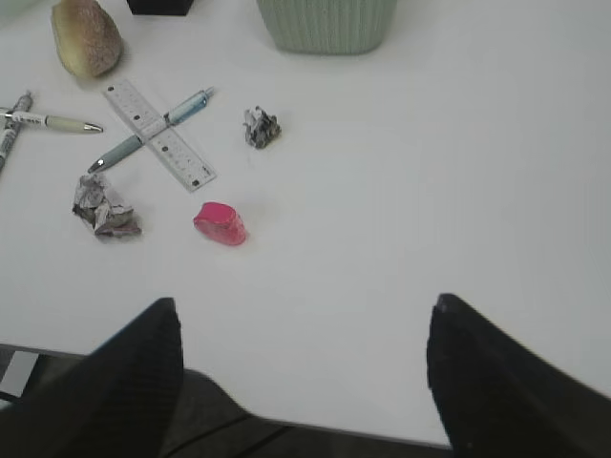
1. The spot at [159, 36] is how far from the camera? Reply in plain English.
556 mm, roughly.
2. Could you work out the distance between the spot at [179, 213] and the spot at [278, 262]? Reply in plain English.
Looks like 103 mm.
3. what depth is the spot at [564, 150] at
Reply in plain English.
That's 412 mm.
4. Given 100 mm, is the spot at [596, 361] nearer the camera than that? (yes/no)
no
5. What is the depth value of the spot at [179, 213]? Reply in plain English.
Its depth is about 409 mm.
